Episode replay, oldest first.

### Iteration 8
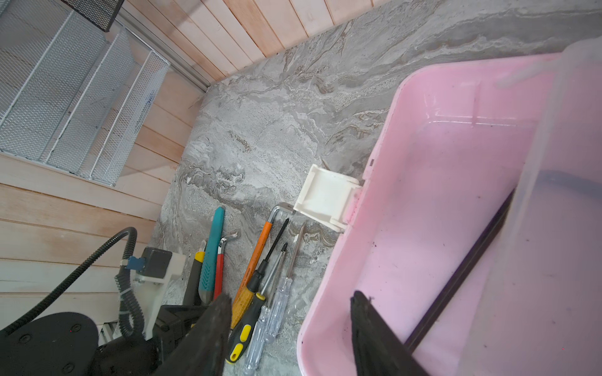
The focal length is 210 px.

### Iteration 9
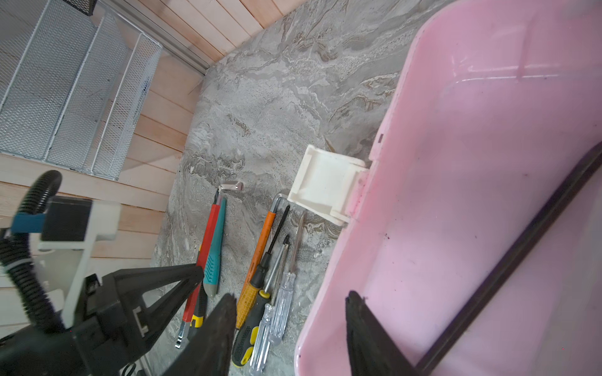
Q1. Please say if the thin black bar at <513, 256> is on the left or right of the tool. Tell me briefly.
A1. I'd say right.


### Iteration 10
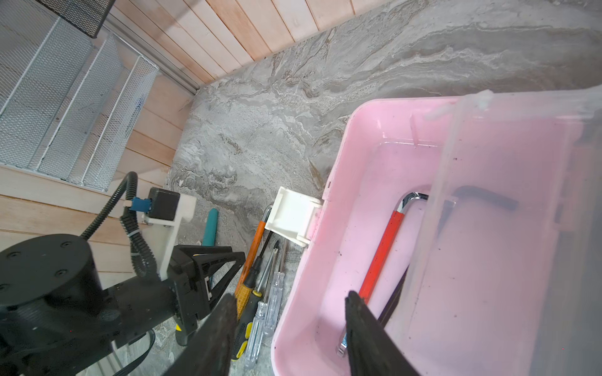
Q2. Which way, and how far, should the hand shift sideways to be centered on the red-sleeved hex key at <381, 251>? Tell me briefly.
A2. That's 103 mm right.

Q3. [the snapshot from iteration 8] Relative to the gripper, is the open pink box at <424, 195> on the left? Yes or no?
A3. no

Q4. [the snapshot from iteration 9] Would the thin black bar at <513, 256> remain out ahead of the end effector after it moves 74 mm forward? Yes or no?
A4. no

